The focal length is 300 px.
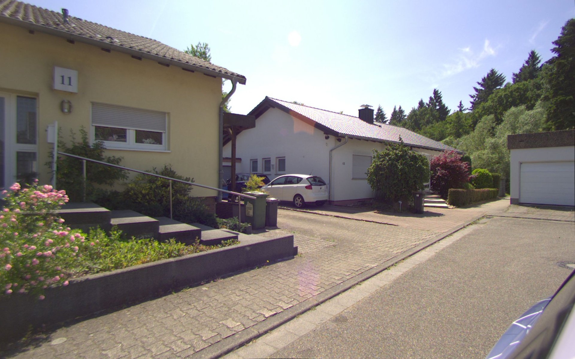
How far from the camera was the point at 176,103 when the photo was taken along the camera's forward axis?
7.61m

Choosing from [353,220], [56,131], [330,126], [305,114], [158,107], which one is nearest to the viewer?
[56,131]

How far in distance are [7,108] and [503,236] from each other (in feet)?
38.6

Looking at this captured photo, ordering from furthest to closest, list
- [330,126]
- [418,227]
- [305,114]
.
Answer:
[305,114]
[330,126]
[418,227]

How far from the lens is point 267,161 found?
65.8 ft

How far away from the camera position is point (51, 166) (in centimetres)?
568

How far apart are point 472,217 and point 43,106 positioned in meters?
13.5

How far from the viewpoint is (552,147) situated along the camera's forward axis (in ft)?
47.9

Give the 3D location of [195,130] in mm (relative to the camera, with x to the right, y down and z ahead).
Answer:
(-2349, -1175, 7946)

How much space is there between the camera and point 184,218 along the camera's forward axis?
6479 mm

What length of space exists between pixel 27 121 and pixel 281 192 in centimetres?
1046

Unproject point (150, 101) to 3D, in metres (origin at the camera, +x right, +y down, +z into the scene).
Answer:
(-3.22, -1.73, 7.18)

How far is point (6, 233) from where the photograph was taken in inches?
120

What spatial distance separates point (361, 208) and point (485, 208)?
623 centimetres

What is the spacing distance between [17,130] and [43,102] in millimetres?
749

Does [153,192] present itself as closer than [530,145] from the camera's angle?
Yes

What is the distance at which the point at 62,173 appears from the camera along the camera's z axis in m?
5.61

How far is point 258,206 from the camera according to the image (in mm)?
8654

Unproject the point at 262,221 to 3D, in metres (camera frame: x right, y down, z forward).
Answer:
(-0.62, 1.29, 8.81)

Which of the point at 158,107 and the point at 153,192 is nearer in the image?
the point at 153,192

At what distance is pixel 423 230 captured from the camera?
8585 millimetres

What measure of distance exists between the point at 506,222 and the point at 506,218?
1291 millimetres

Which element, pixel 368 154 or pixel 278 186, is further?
pixel 368 154
